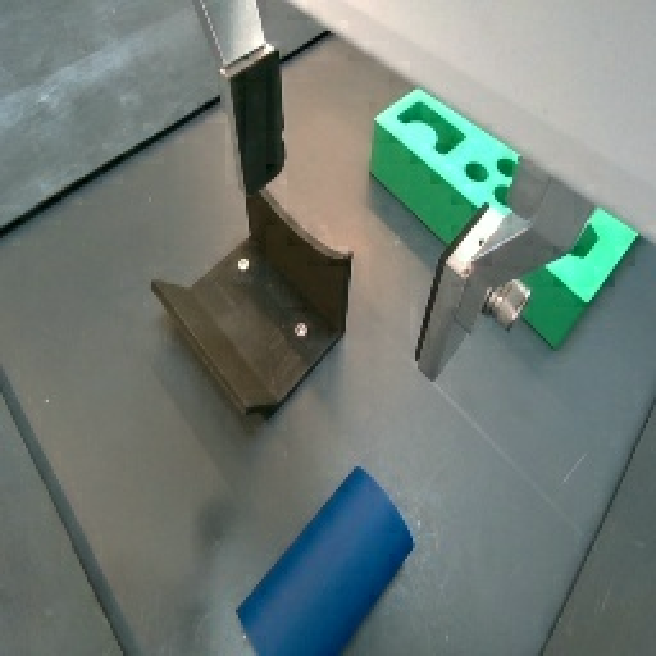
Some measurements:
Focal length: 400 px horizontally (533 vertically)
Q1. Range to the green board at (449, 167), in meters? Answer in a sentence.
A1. The depth of the green board at (449, 167) is 0.366 m.

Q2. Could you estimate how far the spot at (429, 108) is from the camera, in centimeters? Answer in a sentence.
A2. The spot at (429, 108) lies at roughly 41.0 cm from the camera.

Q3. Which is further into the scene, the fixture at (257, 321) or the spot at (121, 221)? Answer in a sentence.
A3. Looking at the fixture at (257, 321) and the spot at (121, 221), the one further back is the spot at (121, 221).

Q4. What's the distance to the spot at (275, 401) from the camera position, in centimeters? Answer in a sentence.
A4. The spot at (275, 401) has a depth from the camera of 30.5 cm.

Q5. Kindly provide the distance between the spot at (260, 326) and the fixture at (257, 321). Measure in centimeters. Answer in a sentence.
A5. The spot at (260, 326) and the fixture at (257, 321) sit about 0.5 cm from each other.

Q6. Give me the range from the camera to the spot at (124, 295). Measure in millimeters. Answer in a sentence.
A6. The z-distance from the camera to the spot at (124, 295) is 356 mm.

